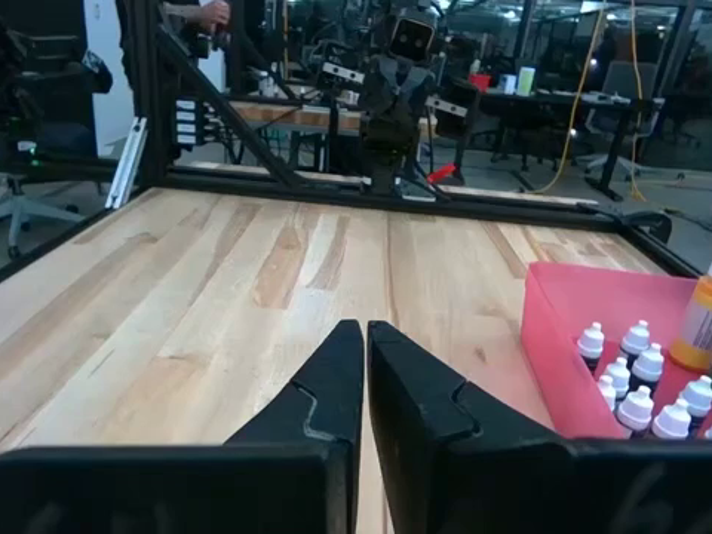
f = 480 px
depth reading for the spot at <671, 183>: 412.9 centimeters
the spot at <211, 223> z distance from camera: 63.0 centimeters
camera depth of the spot at <100, 374>: 33.7 centimeters
the spot at <699, 220> depth from viewpoint: 346.0 centimeters
distance from camera to the spot at <178, 61>: 68.2 centimeters
the spot at <220, 427>/the spot at <42, 251> closer to camera: the spot at <220, 427>
line length the spot at <699, 220> to the spot at <211, 223>: 382.9 centimeters
